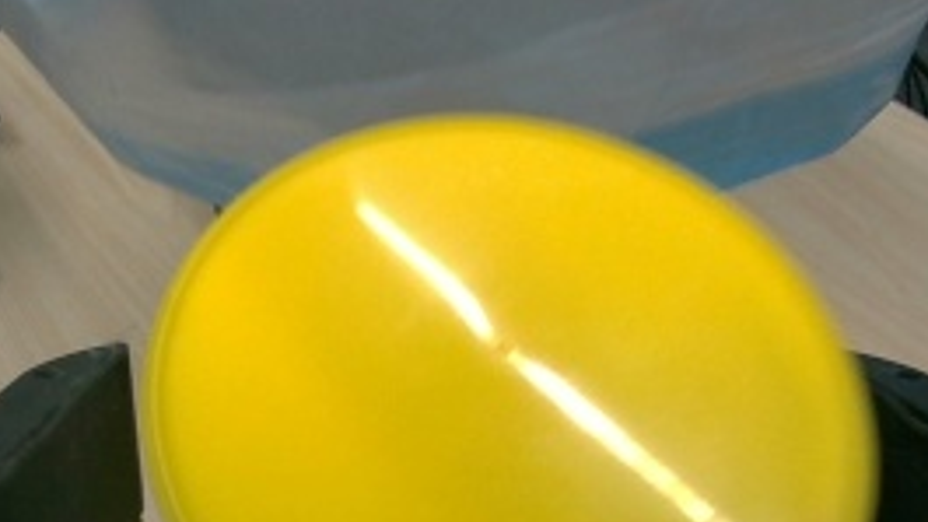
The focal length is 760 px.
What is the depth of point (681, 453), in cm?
7.1
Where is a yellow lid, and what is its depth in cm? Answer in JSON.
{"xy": [513, 474], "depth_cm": 7.0}
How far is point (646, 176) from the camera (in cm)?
9.0
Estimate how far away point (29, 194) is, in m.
0.38
